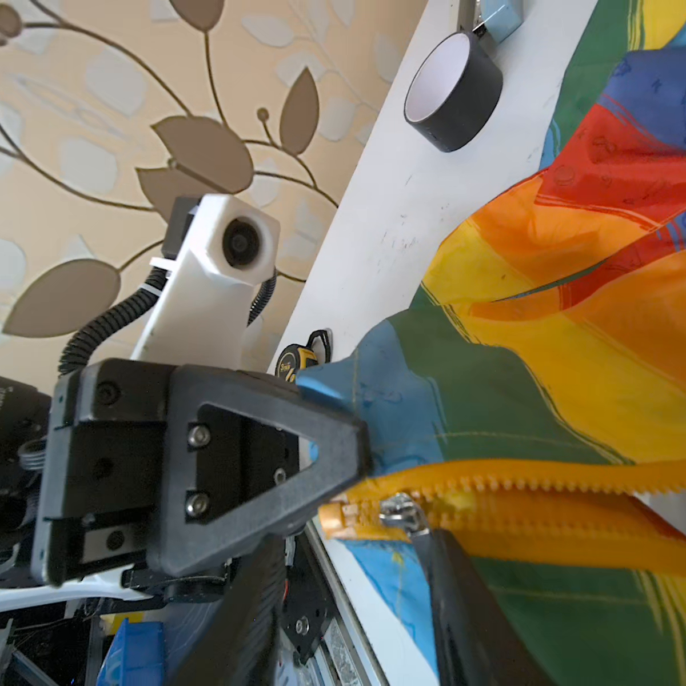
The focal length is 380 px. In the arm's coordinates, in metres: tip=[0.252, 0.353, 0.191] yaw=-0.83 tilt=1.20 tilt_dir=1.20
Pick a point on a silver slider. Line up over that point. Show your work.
Silver slider: at (399, 512)
Going straight down, the gripper lands at: (410, 554)
Error right in the image ~ 0.000 m
Error up in the image ~ 0.009 m
Image right, in the arm's axes = (cos(yaw), sin(yaw)) = (cos(-0.83), sin(-0.83)) = (0.675, -0.738)
Image up, in the arm's axes = (-sin(yaw), cos(yaw)) = (0.738, 0.675)
Move = error right * image right + error up * image up = 0.000 * (0.675, -0.738) + 0.009 * (0.738, 0.675) = (0.007, 0.006) m
Goal = tip + move = (0.252, 0.353) + (0.007, 0.006) = (0.259, 0.359) m
Distance to move = sqrt(0.007**2 + 0.006**2) = 0.009 m
Lined up before moving (within 0.02 m)? 0.009 < 0.02, so yes
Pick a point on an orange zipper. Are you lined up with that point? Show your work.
Orange zipper: at (535, 480)
Going straight down, the gripper lands at: (410, 554)
Error right in the image ~ 0.032 m
Error up in the image ~ 0.016 m
Image right, in the arm's axes = (cos(yaw), sin(yaw)) = (cos(-0.83), sin(-0.83)) = (0.675, -0.738)
Image up, in the arm's axes = (-sin(yaw), cos(yaw)) = (0.738, 0.675)
Move = error right * image right + error up * image up = 0.032 * (0.675, -0.738) + 0.016 * (0.738, 0.675) = (0.033, -0.013) m
Goal = tip + move = (0.252, 0.353) + (0.033, -0.013) = (0.285, 0.340) m
Distance to move = sqrt(0.033**2 + (-0.013)**2) = 0.035 m
Lined up (within 0.02 m)? 0.035 >= 0.02, so no
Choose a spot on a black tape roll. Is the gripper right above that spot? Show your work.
Black tape roll: at (453, 94)
Going straight down, the gripper lands at: (410, 554)
Error right in the image ~ -0.010 m (measured in the arm's xy plane; from this camera angle, the point appears right of the landing spot)
Error up in the image ~ 0.346 m
Image right, in the arm's axes = (cos(yaw), sin(yaw)) = (cos(-0.83), sin(-0.83)) = (0.675, -0.738)
Image up, in the arm's axes = (-sin(yaw), cos(yaw)) = (0.738, 0.675)
Move = error right * image right + error up * image up = -0.010 * (0.675, -0.738) + 0.346 * (0.738, 0.675) = (0.249, 0.241) m
Goal = tip + move = (0.252, 0.353) + (0.249, 0.241) = (0.501, 0.594) m
Distance to move = sqrt(0.249**2 + 0.241**2) = 0.347 m
Lined up (within 0.02 m)? 0.347 >= 0.02, so no
